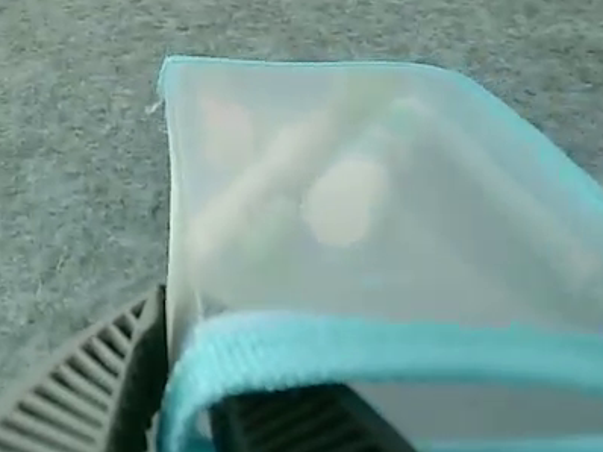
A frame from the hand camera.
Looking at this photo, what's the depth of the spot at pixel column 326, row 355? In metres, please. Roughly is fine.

I'd estimate 0.10 metres.

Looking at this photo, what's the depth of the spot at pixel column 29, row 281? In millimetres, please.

It's roughly 241 millimetres from the lens.

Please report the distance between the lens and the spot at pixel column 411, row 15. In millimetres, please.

340 millimetres from the camera.

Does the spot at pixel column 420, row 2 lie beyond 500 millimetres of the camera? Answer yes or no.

no

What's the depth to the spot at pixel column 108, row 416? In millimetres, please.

About 92 millimetres.

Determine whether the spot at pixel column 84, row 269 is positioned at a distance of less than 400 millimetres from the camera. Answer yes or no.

yes

